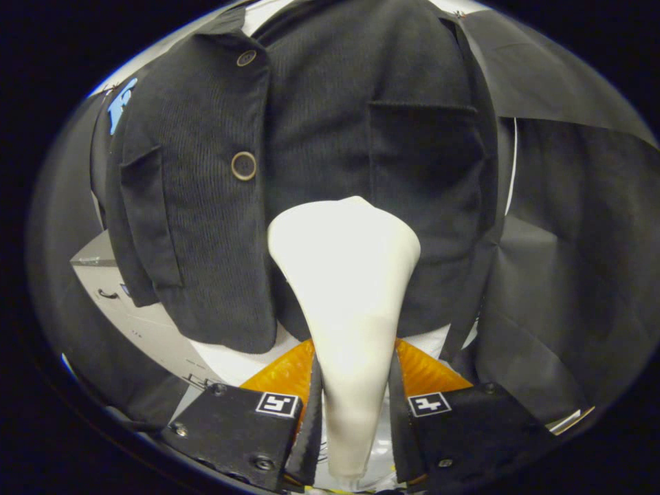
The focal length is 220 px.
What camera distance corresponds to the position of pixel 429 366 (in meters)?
0.09

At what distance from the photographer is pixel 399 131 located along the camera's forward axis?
0.426 ft

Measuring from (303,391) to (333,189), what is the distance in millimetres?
141

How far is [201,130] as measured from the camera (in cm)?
12.8

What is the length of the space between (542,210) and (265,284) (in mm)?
754

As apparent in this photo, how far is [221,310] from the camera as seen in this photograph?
0.600 ft

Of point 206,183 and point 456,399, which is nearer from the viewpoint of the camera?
point 456,399

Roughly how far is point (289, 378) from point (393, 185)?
15.3 centimetres

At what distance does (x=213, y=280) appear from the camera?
0.17 m

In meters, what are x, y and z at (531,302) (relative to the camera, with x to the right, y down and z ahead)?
(0.647, 0.210, 0.469)

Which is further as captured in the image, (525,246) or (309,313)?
(525,246)

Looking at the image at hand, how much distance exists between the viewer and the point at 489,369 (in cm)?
58.6

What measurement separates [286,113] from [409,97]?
0.292 ft

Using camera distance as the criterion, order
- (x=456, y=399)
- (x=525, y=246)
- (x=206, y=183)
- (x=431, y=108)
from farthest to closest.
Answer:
(x=525, y=246), (x=206, y=183), (x=431, y=108), (x=456, y=399)

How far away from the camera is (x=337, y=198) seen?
152 millimetres

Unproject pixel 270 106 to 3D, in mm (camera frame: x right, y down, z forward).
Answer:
(-48, -117, 126)

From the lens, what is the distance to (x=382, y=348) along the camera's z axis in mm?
106
